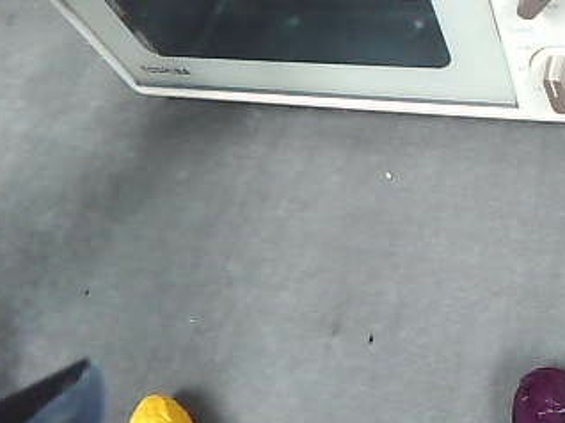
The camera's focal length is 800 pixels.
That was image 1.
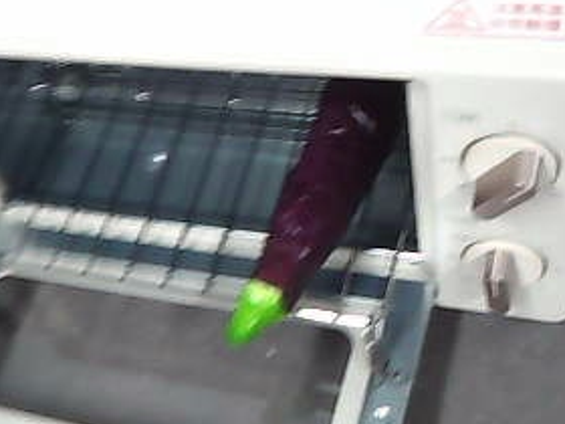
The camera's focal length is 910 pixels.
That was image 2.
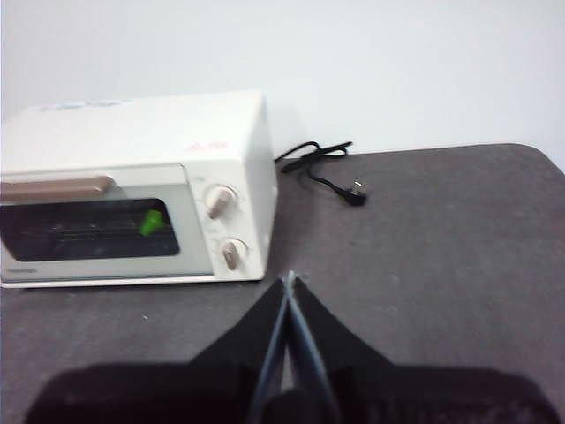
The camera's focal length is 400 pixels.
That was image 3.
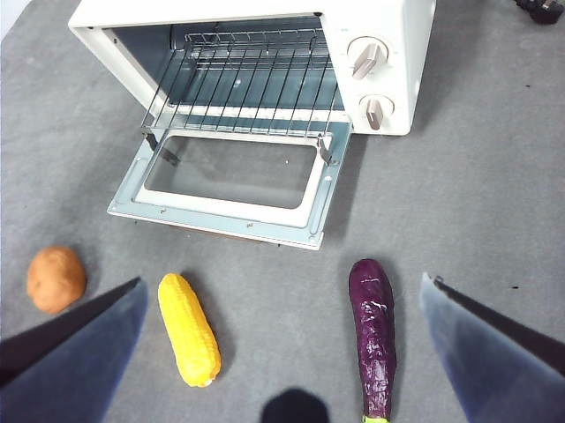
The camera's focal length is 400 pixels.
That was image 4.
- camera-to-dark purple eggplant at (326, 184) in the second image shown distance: 43.5 cm.
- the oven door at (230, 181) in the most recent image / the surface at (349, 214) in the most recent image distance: 17.2 cm.
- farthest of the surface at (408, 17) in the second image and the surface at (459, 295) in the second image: The surface at (459, 295) in the second image.
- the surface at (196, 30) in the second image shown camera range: 38.3 cm.
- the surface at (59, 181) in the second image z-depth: 58.7 cm.
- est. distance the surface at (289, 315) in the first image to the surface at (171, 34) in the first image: 20.7 cm.
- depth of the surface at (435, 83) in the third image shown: 72.4 cm.
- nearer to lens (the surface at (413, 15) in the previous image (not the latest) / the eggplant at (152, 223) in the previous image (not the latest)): The eggplant at (152, 223) in the previous image (not the latest).
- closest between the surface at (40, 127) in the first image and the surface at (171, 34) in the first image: The surface at (171, 34) in the first image.
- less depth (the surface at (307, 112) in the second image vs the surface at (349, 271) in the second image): The surface at (349, 271) in the second image.
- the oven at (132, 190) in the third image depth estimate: 43.5 cm.
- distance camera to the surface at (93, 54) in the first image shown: 70.7 cm.
